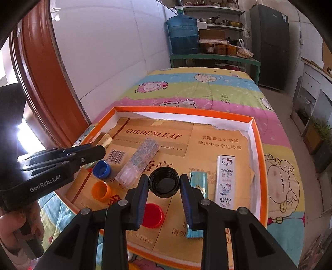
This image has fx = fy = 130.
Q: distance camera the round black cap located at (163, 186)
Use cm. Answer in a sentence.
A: Looking through the camera, the round black cap located at (163, 186) is about 12 cm away.
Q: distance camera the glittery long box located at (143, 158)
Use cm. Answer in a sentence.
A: Looking through the camera, the glittery long box located at (143, 158) is about 17 cm away.
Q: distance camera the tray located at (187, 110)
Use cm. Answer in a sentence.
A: Looking through the camera, the tray located at (187, 110) is about 23 cm away.
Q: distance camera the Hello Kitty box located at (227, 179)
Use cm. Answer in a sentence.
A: Looking through the camera, the Hello Kitty box located at (227, 179) is about 14 cm away.
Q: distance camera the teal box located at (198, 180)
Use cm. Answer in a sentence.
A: Looking through the camera, the teal box located at (198, 180) is about 15 cm away.
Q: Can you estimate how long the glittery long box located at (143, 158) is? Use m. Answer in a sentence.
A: From one end to the other, the glittery long box located at (143, 158) is roughly 0.08 m.
